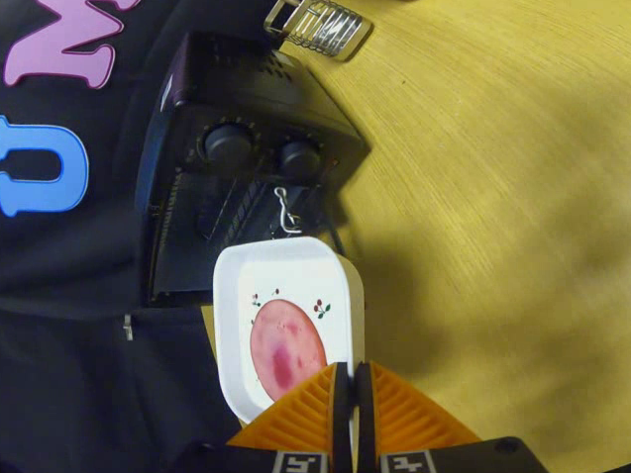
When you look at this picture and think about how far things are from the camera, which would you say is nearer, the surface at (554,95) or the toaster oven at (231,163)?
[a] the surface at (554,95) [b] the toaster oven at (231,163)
[a] the surface at (554,95)

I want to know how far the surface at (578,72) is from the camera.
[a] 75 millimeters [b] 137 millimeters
[b] 137 millimeters

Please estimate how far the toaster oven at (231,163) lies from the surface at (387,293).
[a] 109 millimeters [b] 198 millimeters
[b] 198 millimeters

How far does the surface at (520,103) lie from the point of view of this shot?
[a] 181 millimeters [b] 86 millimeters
[a] 181 millimeters

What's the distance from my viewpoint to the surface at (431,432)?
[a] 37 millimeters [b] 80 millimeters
[b] 80 millimeters

